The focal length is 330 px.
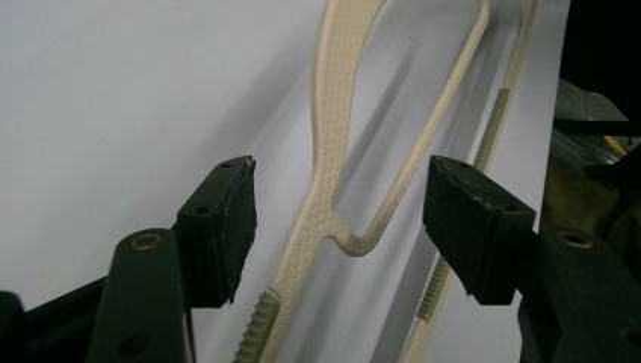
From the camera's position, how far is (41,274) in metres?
0.123

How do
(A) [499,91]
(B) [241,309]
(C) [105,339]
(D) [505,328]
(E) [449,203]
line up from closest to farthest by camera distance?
(C) [105,339] < (E) [449,203] < (B) [241,309] < (D) [505,328] < (A) [499,91]

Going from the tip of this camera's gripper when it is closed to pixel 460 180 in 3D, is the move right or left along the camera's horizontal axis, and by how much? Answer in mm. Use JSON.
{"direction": "right", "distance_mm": 33}

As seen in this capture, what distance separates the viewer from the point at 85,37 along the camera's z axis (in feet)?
0.555

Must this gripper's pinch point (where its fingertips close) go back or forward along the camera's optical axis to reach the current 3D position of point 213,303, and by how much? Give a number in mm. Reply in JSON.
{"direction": "back", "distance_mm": 29}

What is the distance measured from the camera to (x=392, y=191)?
0.173 meters

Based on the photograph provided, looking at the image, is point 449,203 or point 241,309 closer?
point 449,203

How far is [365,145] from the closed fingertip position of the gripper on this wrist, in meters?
0.084

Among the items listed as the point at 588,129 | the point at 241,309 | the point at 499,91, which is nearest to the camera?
the point at 241,309

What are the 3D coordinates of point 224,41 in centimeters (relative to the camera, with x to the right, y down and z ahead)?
(-5.6, -8.2, 19.2)

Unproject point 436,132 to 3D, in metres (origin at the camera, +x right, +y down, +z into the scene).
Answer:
(0.073, -0.031, 0.206)

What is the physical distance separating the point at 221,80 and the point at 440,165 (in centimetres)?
13.2

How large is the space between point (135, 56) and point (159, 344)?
6.72 inches

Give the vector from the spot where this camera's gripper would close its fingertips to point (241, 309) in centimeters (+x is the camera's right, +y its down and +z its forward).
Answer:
(-3.8, 5.8, 2.9)

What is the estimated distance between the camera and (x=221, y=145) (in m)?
0.164

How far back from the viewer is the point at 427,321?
149 mm

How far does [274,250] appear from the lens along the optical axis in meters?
0.150

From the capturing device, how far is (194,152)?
15.9 centimetres

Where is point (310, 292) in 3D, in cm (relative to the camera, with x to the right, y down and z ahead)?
(-0.4, 5.0, 14.7)

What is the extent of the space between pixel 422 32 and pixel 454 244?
205mm

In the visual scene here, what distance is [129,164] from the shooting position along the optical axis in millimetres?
149

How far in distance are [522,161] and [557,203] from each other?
8.7 cm

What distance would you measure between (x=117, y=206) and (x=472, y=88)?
230 millimetres

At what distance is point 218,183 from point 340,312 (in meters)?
0.091

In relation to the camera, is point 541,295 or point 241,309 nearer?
point 541,295

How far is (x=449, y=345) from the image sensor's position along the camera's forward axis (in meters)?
0.153

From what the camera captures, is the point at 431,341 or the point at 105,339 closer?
the point at 105,339
